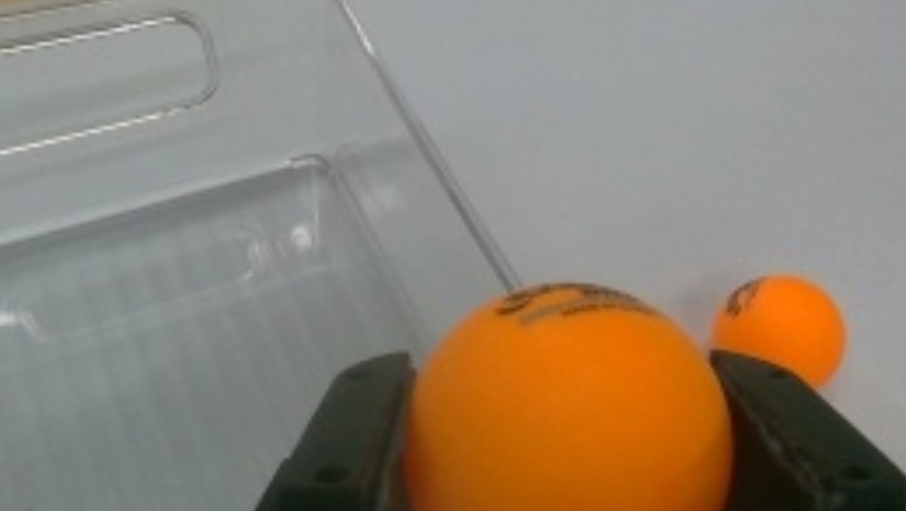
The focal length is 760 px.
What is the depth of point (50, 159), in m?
0.260
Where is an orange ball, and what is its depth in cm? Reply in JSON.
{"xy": [778, 323], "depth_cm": 22.4}
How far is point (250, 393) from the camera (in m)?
0.228
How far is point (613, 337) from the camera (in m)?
0.074
